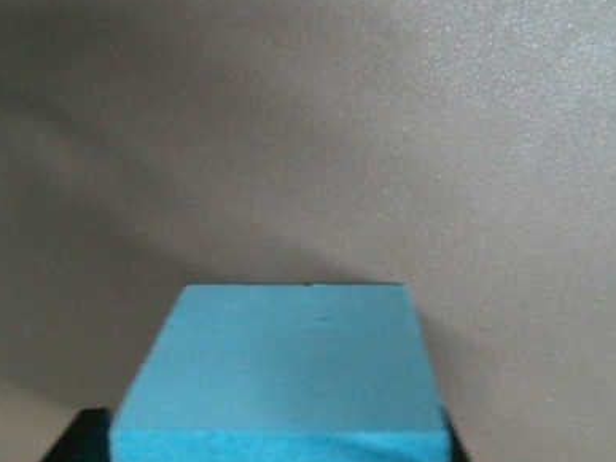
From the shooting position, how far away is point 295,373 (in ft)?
0.404

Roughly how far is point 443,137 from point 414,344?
0.050 m

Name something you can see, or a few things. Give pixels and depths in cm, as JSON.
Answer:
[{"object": "blue cube", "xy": [284, 419], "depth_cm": 10.8}]

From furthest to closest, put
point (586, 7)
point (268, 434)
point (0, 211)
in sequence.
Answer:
point (0, 211) > point (586, 7) > point (268, 434)

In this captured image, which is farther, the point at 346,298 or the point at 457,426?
the point at 457,426

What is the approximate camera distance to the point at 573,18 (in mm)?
137

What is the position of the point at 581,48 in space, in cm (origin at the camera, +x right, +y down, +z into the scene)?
(6.3, -4.2, 13.9)

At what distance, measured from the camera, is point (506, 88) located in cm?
14.3

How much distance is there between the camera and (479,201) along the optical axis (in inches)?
5.99

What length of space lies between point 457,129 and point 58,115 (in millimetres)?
97

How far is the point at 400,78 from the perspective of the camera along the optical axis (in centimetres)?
14.3

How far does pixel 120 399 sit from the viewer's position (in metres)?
0.175

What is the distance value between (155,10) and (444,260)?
9.3cm

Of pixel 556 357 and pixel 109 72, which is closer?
pixel 109 72

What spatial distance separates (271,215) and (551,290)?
0.244ft

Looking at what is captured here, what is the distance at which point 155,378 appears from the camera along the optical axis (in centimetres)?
12.2

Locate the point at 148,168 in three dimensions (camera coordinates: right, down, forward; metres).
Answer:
(-0.040, -0.016, 0.152)

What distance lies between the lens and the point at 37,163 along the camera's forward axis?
153 mm
